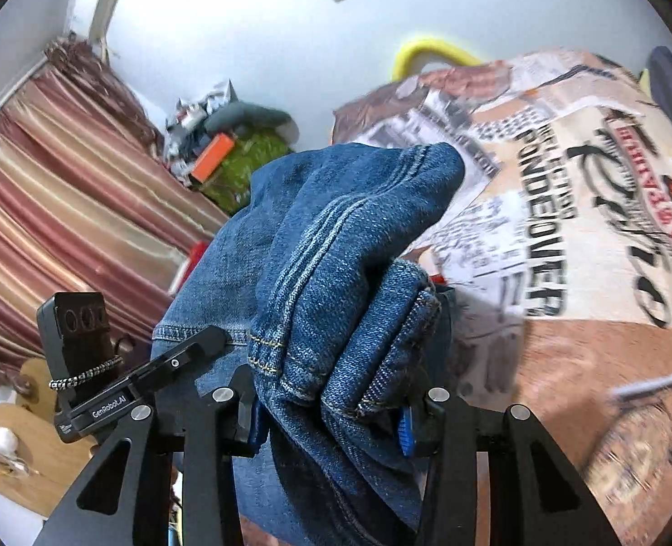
By how much does the camera's distance to the surface at column 473, row 265 exceed its distance to the surface at column 562, row 266 (inches)?
Answer:
3.8 inches
I need to know which of the surface at column 140, row 310 and the surface at column 425, row 80 is farther from the camera.
Answer:
the surface at column 140, row 310
Which of the surface at column 362, row 460 and the surface at column 138, row 221 is at the greater distance from the camera?
Answer:
the surface at column 138, row 221
Estimate the distance from the camera to the surface at column 104, row 162. In inches, please.
Answer:
46.8 inches
